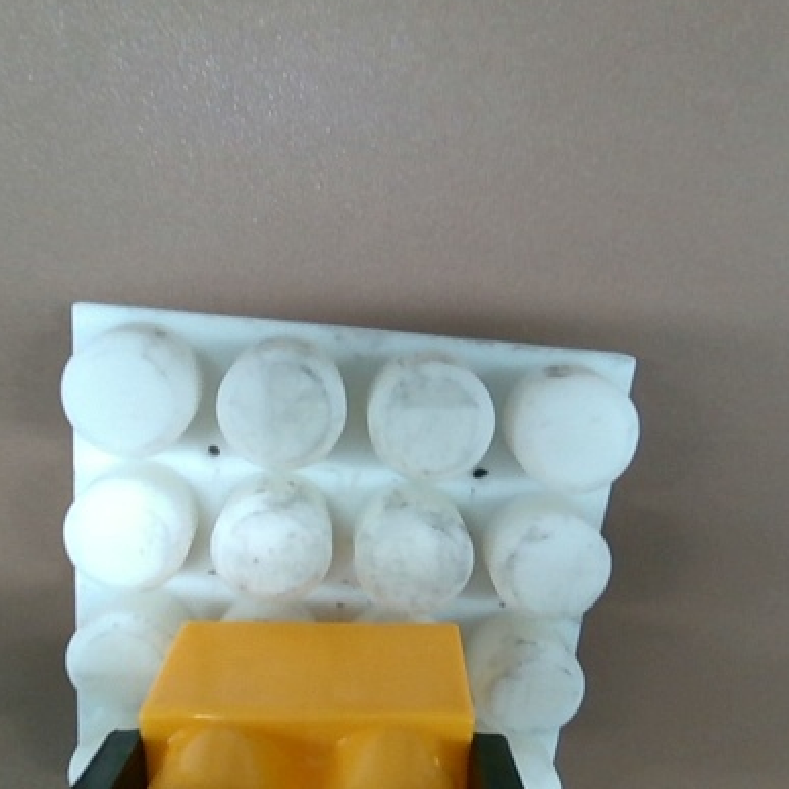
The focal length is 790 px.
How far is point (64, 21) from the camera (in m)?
0.163
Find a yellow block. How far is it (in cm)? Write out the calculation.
Pixel: (294, 737)
Opposite edges: (147, 761), (465, 768)
Size in the image = sqrt((465 - 147)**2 + (768 - 761)**2) = 318 px
Physical size ~ 5.8 cm
Depth = focal length * physical size / size in the image = 790 * 5.8 / 318 = 14.4 cm
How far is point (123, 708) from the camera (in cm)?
18.5
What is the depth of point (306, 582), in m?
0.182
